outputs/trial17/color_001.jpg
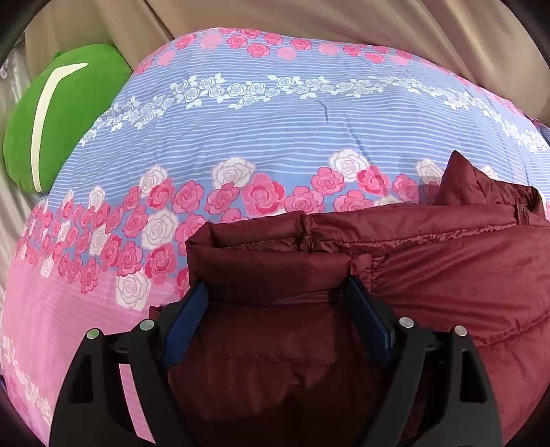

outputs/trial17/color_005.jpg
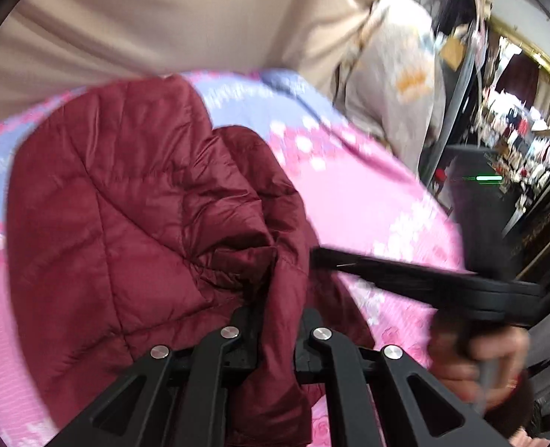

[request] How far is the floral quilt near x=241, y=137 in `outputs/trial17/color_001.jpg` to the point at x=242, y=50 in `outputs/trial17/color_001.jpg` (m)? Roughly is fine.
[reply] 0.18
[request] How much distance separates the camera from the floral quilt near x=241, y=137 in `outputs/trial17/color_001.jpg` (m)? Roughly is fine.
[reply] 0.18
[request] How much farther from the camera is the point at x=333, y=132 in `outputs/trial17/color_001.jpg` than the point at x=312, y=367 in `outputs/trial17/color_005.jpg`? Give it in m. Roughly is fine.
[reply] 0.10
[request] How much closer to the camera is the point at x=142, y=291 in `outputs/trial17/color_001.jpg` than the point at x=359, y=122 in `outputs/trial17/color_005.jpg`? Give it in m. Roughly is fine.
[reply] 0.41
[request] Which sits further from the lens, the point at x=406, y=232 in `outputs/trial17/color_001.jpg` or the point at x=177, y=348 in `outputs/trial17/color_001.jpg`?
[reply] point at x=406, y=232 in `outputs/trial17/color_001.jpg`
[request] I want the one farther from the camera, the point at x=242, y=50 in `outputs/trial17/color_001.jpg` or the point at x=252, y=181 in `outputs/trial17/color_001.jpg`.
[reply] point at x=242, y=50 in `outputs/trial17/color_001.jpg`
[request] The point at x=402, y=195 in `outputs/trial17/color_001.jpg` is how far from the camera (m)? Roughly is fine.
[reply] 0.14
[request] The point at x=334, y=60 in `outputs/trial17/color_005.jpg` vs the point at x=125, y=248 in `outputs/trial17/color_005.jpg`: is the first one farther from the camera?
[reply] yes
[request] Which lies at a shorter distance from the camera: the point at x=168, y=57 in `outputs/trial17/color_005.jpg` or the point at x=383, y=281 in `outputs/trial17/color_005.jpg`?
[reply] point at x=383, y=281 in `outputs/trial17/color_005.jpg`
